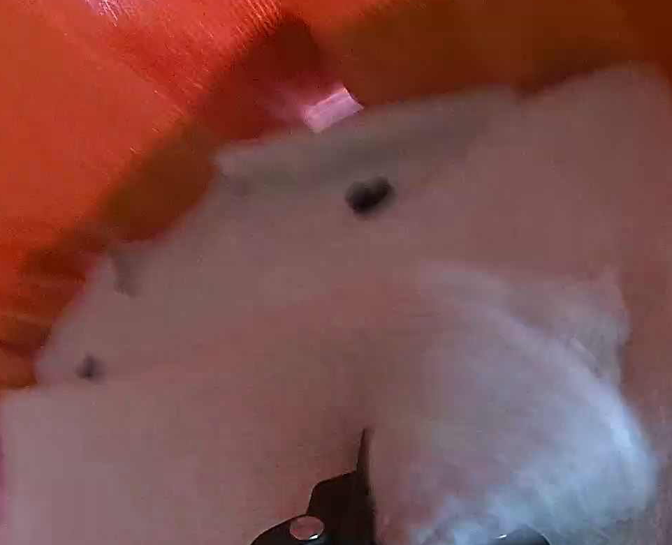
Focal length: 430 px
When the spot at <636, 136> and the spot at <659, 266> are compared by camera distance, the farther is the spot at <636, 136>.
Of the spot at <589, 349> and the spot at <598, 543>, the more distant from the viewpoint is the spot at <589, 349>.
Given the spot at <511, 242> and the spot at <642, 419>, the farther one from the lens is the spot at <511, 242>.
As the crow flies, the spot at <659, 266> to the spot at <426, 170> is 9.8 centimeters.
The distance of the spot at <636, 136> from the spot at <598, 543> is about 13.1 centimeters.
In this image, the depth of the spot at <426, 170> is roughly 16.8 centimeters.
